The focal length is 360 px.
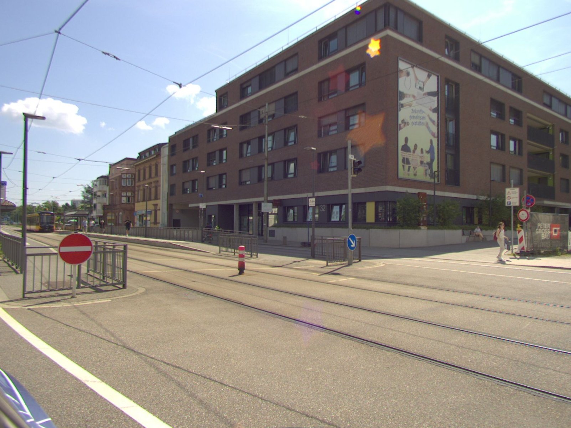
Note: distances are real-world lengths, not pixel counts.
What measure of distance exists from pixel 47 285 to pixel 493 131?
35802 millimetres

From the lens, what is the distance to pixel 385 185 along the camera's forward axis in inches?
945

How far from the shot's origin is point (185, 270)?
1160 cm

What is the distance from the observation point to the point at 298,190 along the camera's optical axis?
31.0m

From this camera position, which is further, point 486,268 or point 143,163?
point 143,163

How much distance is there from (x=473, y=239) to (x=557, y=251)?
905 centimetres

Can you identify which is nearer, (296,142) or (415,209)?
(415,209)

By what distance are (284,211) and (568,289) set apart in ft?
85.0

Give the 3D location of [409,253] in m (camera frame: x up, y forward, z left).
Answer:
(-2.13, 19.84, -6.97)

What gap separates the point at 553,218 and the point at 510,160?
62.2 ft

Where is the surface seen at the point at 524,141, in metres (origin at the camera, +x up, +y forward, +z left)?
(7.24, 35.84, -24.53)

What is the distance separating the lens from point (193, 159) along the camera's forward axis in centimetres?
4838

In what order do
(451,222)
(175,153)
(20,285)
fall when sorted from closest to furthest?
(20,285)
(451,222)
(175,153)

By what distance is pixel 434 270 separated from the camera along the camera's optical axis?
11.4m

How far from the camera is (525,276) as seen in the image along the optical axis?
33.8ft

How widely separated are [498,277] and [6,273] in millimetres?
13780

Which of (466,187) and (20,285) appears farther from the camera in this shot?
(466,187)

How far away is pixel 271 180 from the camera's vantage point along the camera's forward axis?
34.7 m

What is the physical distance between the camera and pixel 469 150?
1177 inches

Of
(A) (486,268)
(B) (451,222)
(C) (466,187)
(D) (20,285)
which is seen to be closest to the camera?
(D) (20,285)

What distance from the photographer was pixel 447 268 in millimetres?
12397

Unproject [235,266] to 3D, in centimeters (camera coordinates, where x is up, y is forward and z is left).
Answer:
(-185, 1304, 180)

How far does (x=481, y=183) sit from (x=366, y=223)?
1338 cm
